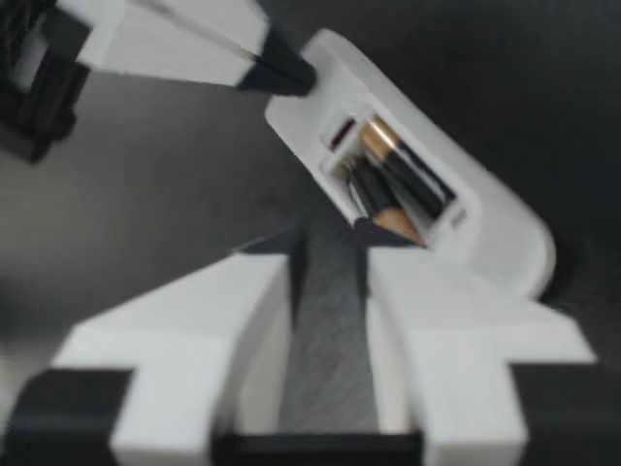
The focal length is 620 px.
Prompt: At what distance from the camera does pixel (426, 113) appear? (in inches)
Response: Approximately 9.4 in.

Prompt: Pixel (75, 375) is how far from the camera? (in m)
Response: Approximately 0.061 m.

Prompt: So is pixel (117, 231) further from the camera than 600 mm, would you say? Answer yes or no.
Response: No.

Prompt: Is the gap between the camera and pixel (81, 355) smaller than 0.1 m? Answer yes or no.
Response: Yes.

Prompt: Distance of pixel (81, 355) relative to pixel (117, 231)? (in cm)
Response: Approximately 33.2 cm.

